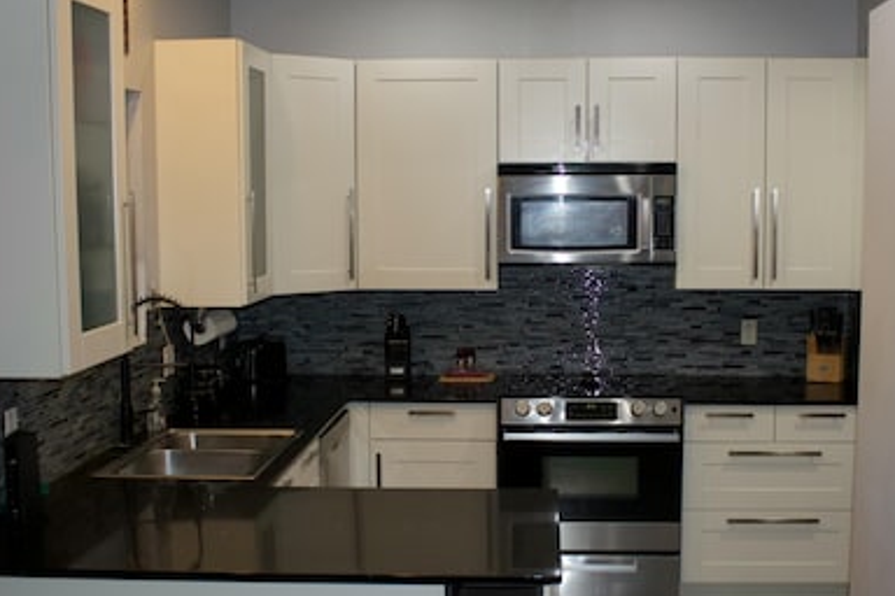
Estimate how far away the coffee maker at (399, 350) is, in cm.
540.2
